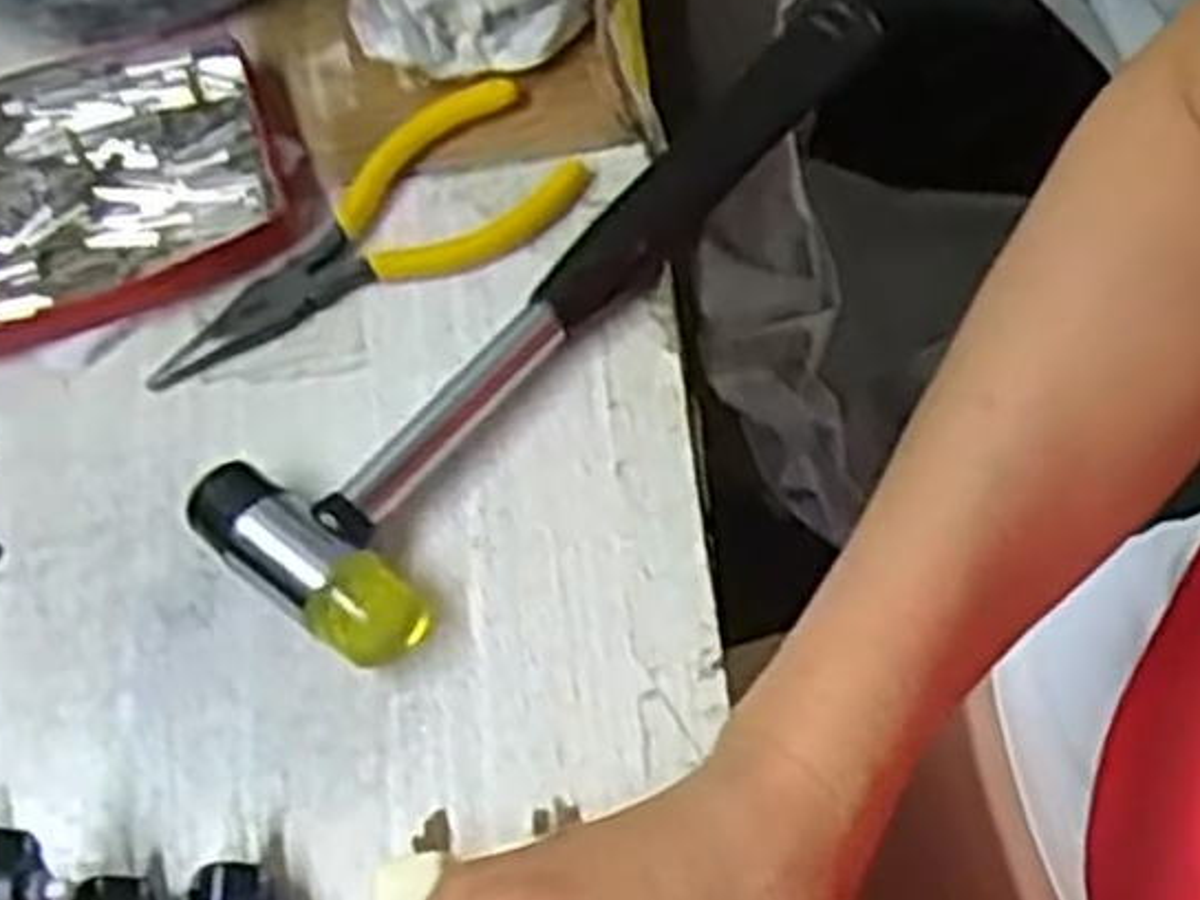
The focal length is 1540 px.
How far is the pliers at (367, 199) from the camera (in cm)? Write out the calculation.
Edge pixels: (150, 389), (524, 97)
Actual size across the view: about 13.0 cm
Apparent size = sqrt((524 - 150)^2 + (389 - 97)^2) = 474 px
Distance = focal length * actual size / apparent size = 1540 * 13.0 / 474 = 42.2 cm
